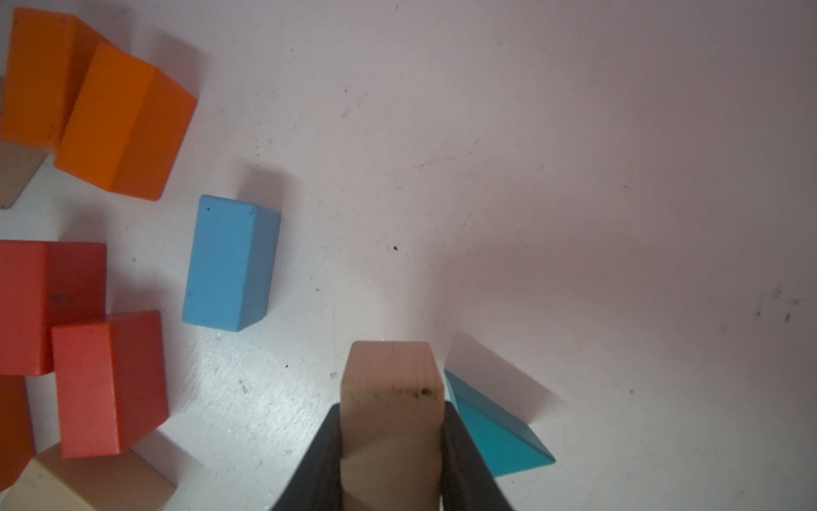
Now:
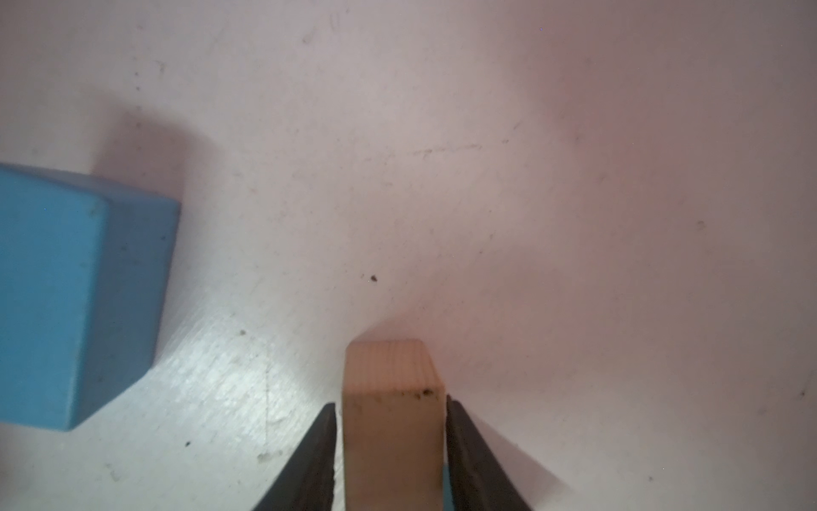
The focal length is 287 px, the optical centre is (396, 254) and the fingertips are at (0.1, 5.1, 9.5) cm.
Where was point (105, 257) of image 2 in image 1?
[253, 237]
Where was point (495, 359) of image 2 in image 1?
[485, 297]
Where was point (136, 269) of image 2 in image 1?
[264, 248]
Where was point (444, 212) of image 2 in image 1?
[436, 201]
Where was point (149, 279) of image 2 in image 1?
[269, 255]
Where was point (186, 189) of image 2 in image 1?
[283, 205]
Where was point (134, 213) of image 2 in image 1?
[265, 215]
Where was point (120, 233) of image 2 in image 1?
[258, 226]
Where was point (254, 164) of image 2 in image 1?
[320, 186]
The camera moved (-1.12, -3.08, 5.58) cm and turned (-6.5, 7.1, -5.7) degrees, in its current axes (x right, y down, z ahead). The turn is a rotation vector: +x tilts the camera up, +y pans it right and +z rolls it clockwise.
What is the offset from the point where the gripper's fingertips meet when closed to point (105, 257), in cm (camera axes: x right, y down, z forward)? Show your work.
Same point in image 1: (253, 237)
Lens distortion: small
With the camera's turn undone = (253, 237) rotated by (6.5, -7.1, 5.7) degrees = (207, 184)
Disparity in x = 207 - 105 = 102 px
Pixels from centre = 207 - 396 = -189 px
Depth = (focal length · move right - pixels from centre · move ahead) / disparity = (287 · (-1.12) - (-189) · 5.58) / 102 = (-321.44 - (-1054.62)) / 102 = 733.18 / 102 = 7.2 cm
Right of the camera = (x - centre x) · depth / focal length = (105 - 396) · 7.2 / 287 = -7.3 cm
Down from the camera = (y - centre y) · depth / focal length = (257 - 254) · 7.2 / 287 = 0.1 cm
Offset = (right, down, depth) - fingertips = (-7.3, 0.1, 7.2) - (0.1, 5.1, 9.5) = (-7.4, -5.0, -2.3) cm
Between the fingers? no
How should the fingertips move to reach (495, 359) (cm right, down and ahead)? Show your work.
Same point in image 1: (485, 297)
Lens distortion: small
With the camera's turn undone = (485, 297) rotated by (6.5, -7.1, 5.7) degrees = (444, 270)
Disparity in y = 270 - 359 = -89 px
Pixels from centre = 270 - 254 = 16 px
Depth = (focal length · move down - pixels from centre · move ahead) / disparity = (287 · (-3.08) - 16 · 5.58) / (-89) = (-883.96 - 89.28) / (-89) = -973.24 / (-89) = 10.9 cm
Right of the camera ≈ 3.8 cm
Down from the camera ≈ 3.7 cm
Offset = (right, down, depth) - fingertips = (3.8, 3.7, 10.9) - (0.1, 5.1, 9.5) = (3.7, -1.4, 1.4) cm
Between the fingers? no
